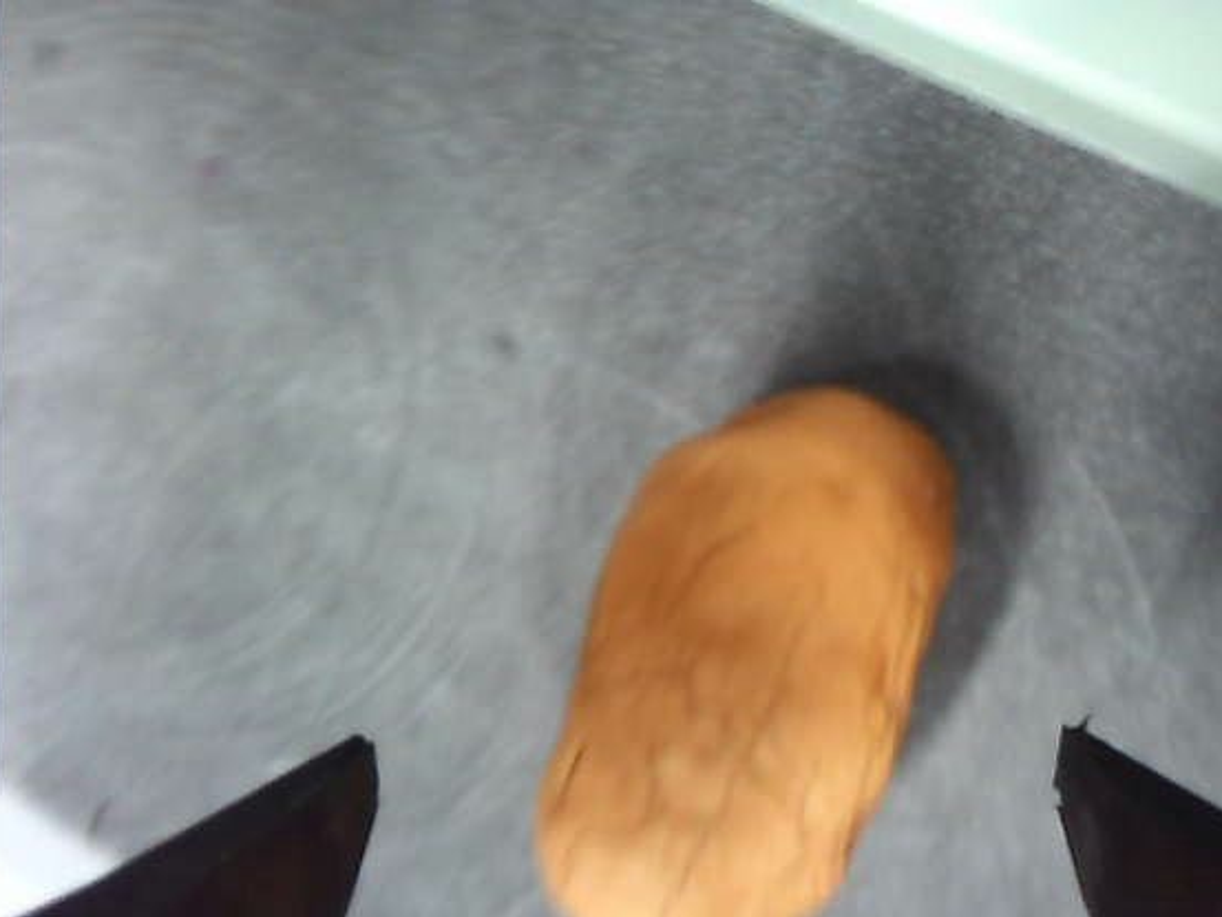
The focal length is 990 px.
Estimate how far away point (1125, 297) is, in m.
0.156
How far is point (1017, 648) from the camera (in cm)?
16.9
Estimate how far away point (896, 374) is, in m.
0.166
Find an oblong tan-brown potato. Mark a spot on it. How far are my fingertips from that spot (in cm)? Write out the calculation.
Where the fingertips would meet: pixel (724, 766), depth ≈ 12.3 cm
Oblong tan-brown potato: pixel (774, 575), depth ≈ 12.9 cm
Ahead = object depth − fingertip depth = 12.9 − 12.3 = 0.6 cm
Right of the fingertips ≈ 0.7 cm
Down from the fingertips ≈ -2.3 cm
Straight-line distance = √(ahead² + right² + down²) = √(0.6² + 0.7² + (-2.3)²) = 2.5 cm
